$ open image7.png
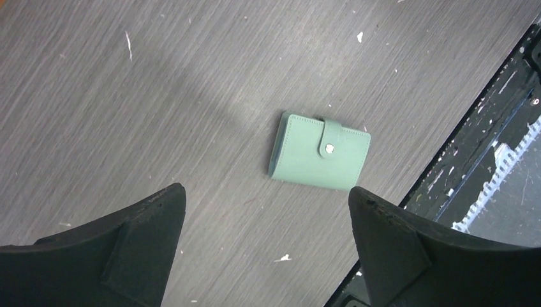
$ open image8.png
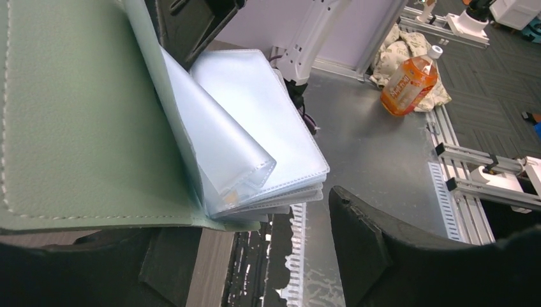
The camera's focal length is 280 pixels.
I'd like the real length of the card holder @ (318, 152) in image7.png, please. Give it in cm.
10.8

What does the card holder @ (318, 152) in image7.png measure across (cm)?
7.6

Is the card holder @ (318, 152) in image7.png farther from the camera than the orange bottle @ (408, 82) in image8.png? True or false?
False.

